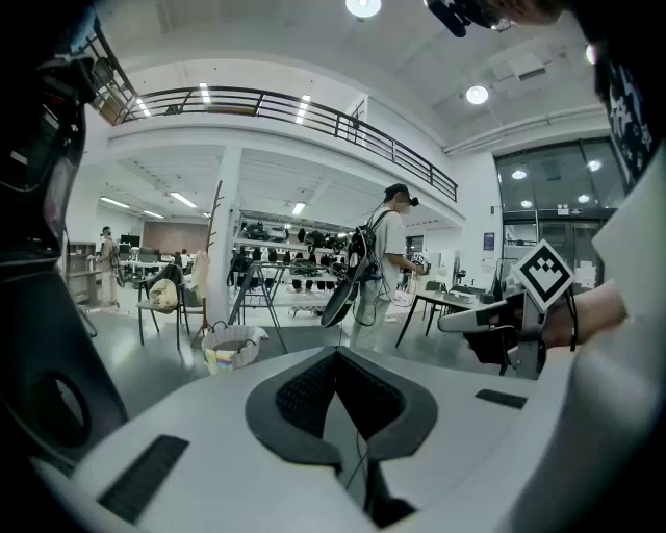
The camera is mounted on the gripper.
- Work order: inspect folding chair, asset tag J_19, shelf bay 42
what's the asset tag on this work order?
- The asset tag is J_19.
- How far away does the point at (254, 216) sit from the point where this was shot? No need to be exact. Write numbers in words.
- Eight feet
- If I'm looking through this camera, how far away is the point at (431, 150)? No need to be exact. Write numbers in words.
- Eleven feet
- Is the point at (342, 304) in front of the white column @ (222, 230), as seen from the camera?
- Yes
- How far is the point at (440, 258) from me, looking through this camera? No need to be exact. Write numbers in words.
- Fourteen feet
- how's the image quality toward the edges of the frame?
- Dark vignetting, fisheye distortion
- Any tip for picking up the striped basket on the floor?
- Lift it upright, keep contents inside
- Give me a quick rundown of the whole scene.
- A wide fisheye view of a large indoor workspace with a railed upper level and tables and racks below. A person in a cap with a backpack stands near the middle, and another person is farther back on the left. In the foreground are pale gripper parts with dark textured pads, and a hand-held device with a black-and-white marker is on the right.
